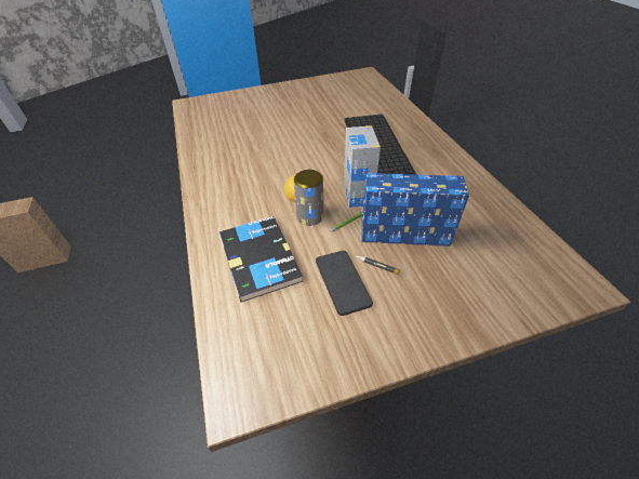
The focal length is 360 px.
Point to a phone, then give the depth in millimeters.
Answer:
(343, 283), 736 millimeters

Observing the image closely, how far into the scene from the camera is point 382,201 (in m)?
0.729

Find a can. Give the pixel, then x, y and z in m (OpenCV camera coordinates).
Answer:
[309, 197], at (-0.021, -0.093, 0.792)

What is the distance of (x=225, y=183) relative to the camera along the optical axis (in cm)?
98.0

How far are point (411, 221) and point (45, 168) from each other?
240.8 cm

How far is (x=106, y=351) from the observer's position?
1.367 metres

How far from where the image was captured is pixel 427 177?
740mm

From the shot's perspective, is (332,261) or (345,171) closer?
(332,261)

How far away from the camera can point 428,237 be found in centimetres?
79.4

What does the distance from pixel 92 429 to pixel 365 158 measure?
1236 millimetres

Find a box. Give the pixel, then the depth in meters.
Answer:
(413,209), 0.738 meters

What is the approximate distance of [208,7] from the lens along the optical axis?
5.226 ft

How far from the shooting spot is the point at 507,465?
1.105m

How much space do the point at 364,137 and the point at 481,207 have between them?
34.3cm

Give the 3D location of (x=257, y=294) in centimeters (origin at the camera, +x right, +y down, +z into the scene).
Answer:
(-12.3, 11.1, 72.5)

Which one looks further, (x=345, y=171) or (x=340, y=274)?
(x=345, y=171)

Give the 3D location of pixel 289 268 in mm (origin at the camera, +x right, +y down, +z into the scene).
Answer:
(-62, 61, 751)

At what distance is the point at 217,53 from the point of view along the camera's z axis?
1737 mm

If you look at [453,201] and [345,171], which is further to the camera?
[345,171]

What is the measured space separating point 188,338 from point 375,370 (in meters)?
0.999
